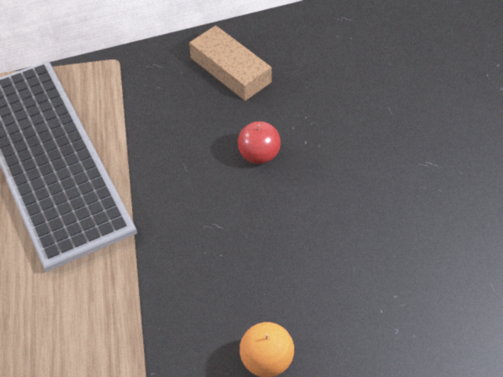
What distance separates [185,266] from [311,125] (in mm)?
299

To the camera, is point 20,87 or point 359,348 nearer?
point 359,348

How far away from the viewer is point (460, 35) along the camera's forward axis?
1340 mm

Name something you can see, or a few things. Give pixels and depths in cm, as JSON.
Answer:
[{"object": "box", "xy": [230, 62], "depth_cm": 126.4}]

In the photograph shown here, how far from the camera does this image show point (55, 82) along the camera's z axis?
4.173 ft

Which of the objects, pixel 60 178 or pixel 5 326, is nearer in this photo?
pixel 5 326

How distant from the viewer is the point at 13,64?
1564 millimetres

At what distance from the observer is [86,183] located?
45.45 inches

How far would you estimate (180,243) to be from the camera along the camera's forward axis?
1116 mm

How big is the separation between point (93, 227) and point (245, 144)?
9.33 inches

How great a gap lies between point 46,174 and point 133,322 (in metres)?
0.264

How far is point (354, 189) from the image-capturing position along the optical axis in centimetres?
116.4

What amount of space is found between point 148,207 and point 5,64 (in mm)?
578

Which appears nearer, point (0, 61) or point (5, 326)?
point (5, 326)

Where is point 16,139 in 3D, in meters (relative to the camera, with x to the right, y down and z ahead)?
(-0.340, -0.071, 1.203)

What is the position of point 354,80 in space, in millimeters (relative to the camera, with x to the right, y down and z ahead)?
(159, -167, 1286)

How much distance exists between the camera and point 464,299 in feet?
3.475

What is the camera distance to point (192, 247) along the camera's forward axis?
43.77 inches
